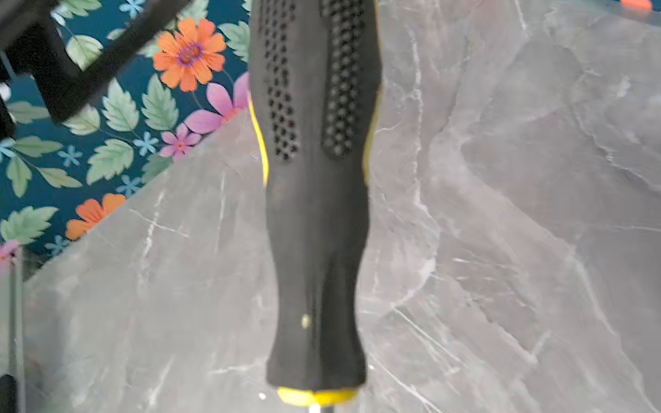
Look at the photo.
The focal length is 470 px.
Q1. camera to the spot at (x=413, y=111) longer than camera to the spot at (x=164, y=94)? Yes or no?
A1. no

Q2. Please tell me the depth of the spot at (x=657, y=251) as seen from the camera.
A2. 13.0 inches

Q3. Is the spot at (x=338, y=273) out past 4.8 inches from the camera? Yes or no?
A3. no

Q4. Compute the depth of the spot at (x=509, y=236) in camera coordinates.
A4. 15.0 inches

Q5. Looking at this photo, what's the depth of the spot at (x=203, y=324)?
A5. 17.7 inches

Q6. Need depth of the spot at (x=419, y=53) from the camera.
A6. 22.4 inches

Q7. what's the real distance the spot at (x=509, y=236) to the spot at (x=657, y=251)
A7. 3.8 inches

